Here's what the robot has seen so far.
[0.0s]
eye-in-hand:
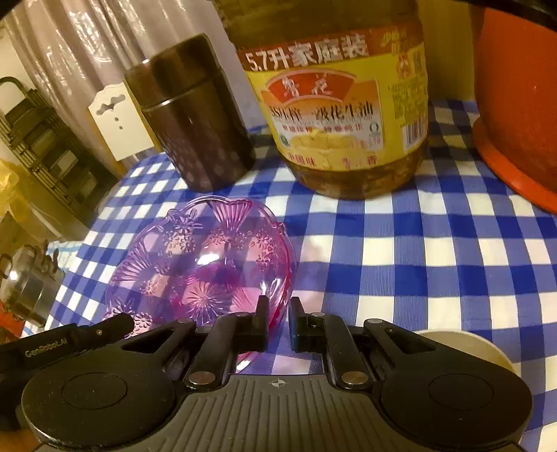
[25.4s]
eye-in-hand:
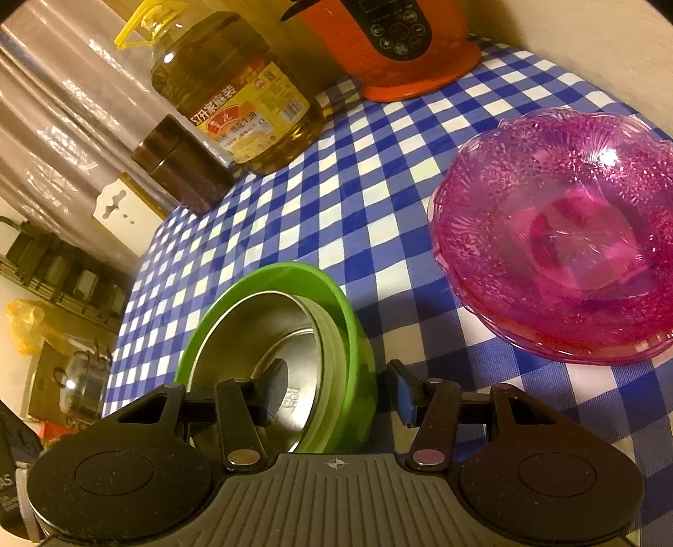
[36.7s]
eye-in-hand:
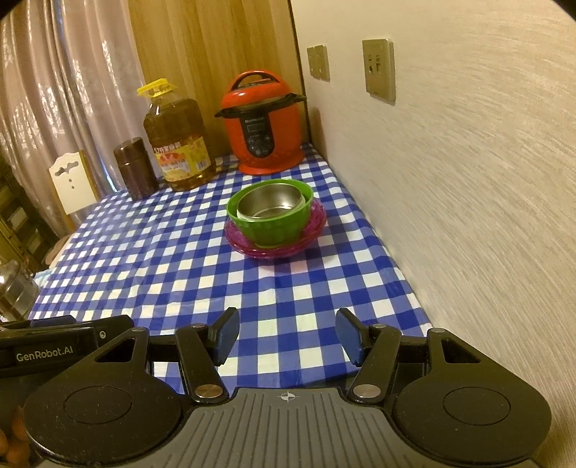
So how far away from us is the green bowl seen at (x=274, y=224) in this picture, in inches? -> 16.1 inches.
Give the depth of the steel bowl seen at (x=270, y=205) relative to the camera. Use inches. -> 19.6 inches.
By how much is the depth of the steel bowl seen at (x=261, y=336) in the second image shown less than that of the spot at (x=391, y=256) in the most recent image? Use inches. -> 10.1 inches.
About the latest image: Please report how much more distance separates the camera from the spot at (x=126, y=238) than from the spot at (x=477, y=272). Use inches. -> 16.5 inches.
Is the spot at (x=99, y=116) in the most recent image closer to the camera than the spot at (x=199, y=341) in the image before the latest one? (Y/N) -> N.
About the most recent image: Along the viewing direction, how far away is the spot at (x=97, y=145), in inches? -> 57.9 inches.
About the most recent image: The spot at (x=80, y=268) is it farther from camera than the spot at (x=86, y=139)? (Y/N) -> N.
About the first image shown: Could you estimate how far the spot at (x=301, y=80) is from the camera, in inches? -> 6.3 inches.
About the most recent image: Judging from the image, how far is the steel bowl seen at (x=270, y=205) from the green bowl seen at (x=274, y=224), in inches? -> 3.9 inches.
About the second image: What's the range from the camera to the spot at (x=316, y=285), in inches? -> 6.1 inches.
